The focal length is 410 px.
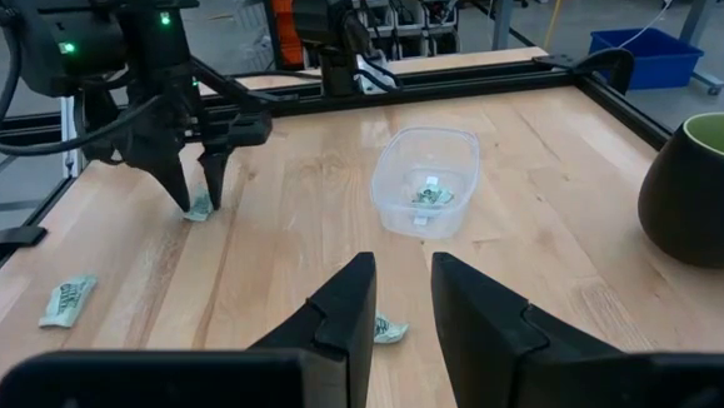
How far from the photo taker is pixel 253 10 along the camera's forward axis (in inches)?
95.30

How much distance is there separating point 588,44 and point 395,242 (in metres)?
3.024

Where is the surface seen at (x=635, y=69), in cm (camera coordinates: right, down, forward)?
(153.5, -75.4, 223.2)

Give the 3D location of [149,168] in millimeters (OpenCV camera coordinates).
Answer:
(-204, -34, 385)

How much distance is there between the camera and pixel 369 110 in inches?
23.88

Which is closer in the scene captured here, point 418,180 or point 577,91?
point 418,180

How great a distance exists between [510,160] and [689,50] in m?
2.529

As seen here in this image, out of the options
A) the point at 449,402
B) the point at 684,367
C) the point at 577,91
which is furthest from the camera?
the point at 577,91

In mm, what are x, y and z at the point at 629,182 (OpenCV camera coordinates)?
(285, -23, 426)

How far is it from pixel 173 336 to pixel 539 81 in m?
0.590

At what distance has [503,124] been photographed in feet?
1.773

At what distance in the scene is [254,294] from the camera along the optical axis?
348mm

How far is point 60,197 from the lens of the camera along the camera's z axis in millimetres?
492

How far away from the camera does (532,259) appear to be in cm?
35.4

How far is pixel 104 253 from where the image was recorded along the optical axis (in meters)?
0.404

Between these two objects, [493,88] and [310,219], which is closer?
[310,219]

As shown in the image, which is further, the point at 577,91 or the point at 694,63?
the point at 694,63

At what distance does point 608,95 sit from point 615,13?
346.0cm

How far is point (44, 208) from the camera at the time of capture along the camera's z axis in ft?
1.560

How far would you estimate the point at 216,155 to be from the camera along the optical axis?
15.57 inches

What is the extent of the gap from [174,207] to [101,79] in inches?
6.52

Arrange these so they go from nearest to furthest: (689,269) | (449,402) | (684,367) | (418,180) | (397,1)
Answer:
(684,367)
(449,402)
(689,269)
(418,180)
(397,1)

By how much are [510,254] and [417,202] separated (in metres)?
0.109
